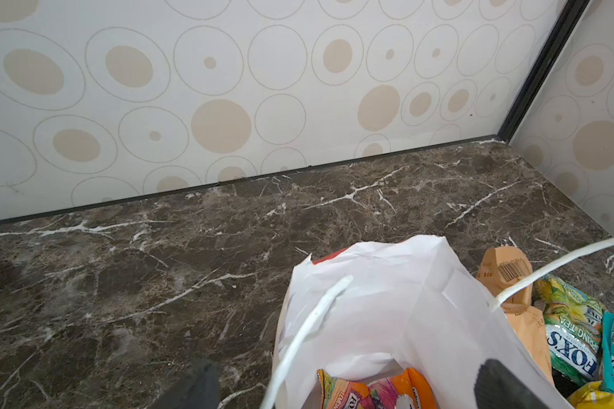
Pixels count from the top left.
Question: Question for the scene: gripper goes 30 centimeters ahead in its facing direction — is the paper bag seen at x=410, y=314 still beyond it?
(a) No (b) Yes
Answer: (a) No

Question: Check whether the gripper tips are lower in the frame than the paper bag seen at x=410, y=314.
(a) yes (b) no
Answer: (a) yes

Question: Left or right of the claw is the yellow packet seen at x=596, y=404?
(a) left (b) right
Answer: (b) right

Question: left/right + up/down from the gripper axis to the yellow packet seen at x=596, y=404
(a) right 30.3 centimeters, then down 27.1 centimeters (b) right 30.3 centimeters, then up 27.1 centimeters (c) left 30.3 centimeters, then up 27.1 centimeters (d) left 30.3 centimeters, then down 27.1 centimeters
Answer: (a) right 30.3 centimeters, then down 27.1 centimeters

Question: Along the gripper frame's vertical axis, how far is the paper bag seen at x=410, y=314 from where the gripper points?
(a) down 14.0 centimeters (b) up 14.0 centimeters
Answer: (a) down 14.0 centimeters

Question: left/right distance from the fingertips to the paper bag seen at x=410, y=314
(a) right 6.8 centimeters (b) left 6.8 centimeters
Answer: (a) right 6.8 centimeters

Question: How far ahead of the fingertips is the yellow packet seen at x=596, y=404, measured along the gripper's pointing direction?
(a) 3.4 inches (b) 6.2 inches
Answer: (b) 6.2 inches

